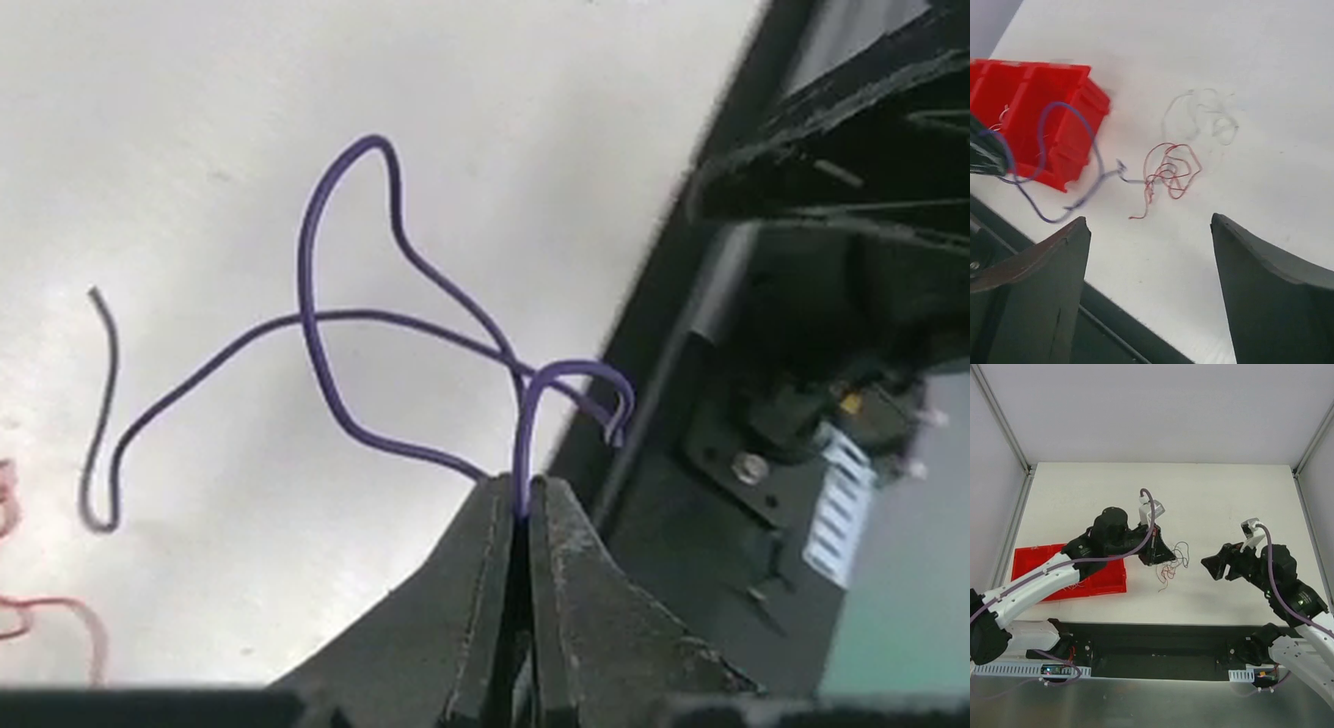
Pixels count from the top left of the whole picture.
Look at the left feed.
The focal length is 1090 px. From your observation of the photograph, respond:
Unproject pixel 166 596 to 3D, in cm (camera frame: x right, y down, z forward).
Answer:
(-10.3, 7.6, 35.4)

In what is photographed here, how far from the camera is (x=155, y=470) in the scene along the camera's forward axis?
36.2 cm

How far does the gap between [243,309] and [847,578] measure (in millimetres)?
312

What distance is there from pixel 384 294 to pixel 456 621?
1.105 feet

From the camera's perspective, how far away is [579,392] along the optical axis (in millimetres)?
460

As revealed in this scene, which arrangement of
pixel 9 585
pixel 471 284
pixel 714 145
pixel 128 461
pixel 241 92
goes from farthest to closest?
1. pixel 714 145
2. pixel 471 284
3. pixel 241 92
4. pixel 128 461
5. pixel 9 585

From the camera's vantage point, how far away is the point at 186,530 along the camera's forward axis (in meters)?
0.363

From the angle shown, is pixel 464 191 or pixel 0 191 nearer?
pixel 0 191

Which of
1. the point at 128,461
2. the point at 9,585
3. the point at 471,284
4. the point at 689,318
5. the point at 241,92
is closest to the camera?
the point at 9,585

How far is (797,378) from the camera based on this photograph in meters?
0.501

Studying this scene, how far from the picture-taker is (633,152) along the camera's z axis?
51.1 centimetres

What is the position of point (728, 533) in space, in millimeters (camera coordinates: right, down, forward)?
(109, 75, 476)

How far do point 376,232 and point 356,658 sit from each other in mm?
352

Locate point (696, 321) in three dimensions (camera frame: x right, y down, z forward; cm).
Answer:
(9.8, -2.0, 49.7)

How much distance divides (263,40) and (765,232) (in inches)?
9.91

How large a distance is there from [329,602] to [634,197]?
239 millimetres

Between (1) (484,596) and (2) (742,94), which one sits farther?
(2) (742,94)

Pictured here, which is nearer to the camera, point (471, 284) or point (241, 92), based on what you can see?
point (241, 92)

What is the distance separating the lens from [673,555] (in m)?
0.460

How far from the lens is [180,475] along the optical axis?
0.366m

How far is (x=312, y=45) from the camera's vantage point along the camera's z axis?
434 millimetres

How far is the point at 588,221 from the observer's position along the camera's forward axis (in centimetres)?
48.6

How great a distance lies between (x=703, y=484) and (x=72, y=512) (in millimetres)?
262
